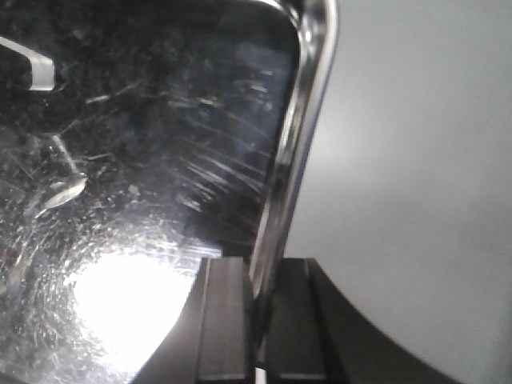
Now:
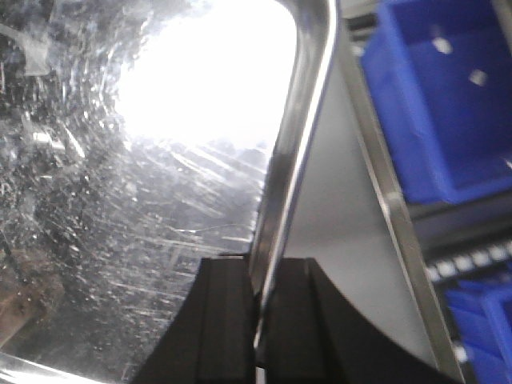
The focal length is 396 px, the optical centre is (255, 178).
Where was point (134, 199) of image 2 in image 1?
[136, 202]
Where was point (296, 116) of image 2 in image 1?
[296, 119]
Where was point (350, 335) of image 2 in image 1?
on the gripper
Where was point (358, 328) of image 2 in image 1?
on the gripper
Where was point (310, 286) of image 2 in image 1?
on the gripper
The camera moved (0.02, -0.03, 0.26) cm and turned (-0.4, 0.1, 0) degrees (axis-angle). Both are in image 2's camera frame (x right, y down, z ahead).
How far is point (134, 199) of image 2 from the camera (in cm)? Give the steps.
Match in image 1: (136, 202)
Lens distortion: small
With the camera's turn undone = (136, 202) rotated by (0.4, -0.1, 0) degrees = (135, 199)
Shift in x = 135 - 134 = 1 px, too small to triangulate
Depth by eye ≈ 16.3 cm
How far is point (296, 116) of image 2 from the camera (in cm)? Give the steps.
Match in image 1: (296, 119)
Lens distortion: small
With the camera's turn undone = (296, 119) rotated by (0.4, -0.1, 0) degrees = (295, 116)
Shift in x = 295 - 296 = -1 px, too small to triangulate
Depth by eye ≈ 14.0 cm
